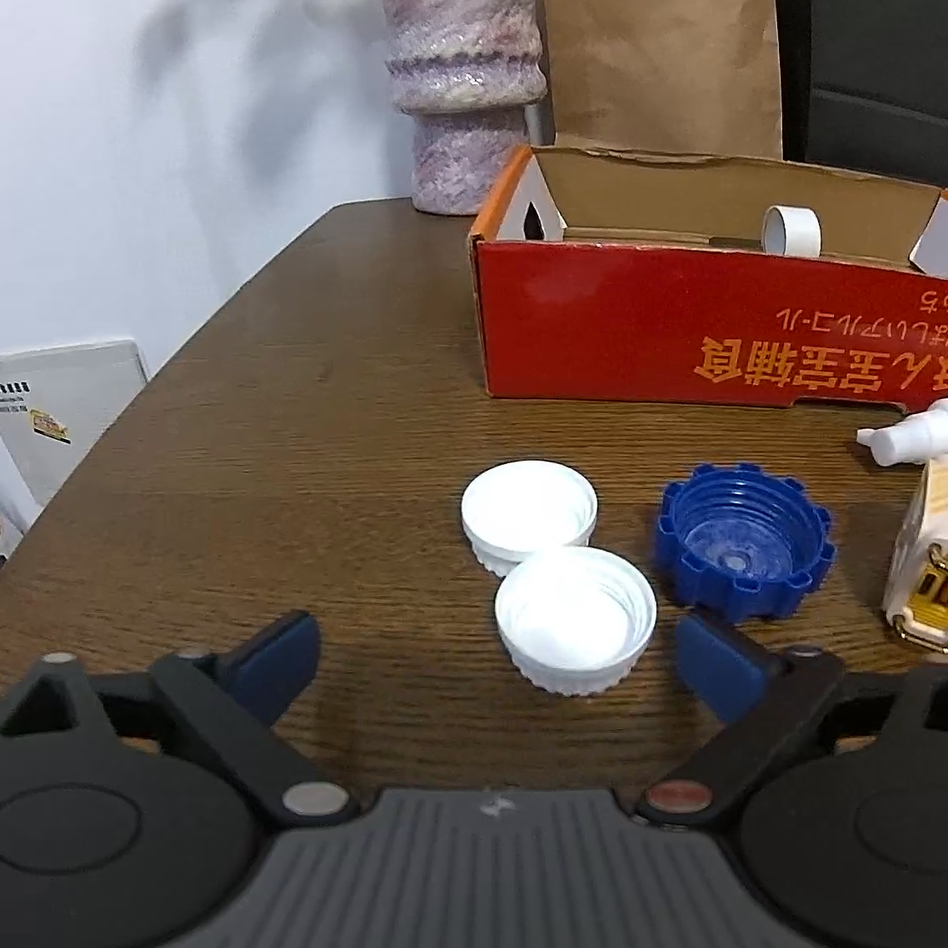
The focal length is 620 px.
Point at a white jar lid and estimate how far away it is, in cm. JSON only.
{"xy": [524, 507], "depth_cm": 18.8}
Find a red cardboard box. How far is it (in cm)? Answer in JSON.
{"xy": [626, 278], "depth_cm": 22.2}
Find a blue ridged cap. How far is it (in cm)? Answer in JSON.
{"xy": [741, 538], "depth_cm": 17.7}
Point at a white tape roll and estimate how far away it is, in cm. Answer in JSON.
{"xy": [792, 229], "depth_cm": 34.6}
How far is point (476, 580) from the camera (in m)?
0.19
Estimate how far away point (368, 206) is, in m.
0.56
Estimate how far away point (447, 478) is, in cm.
22.8
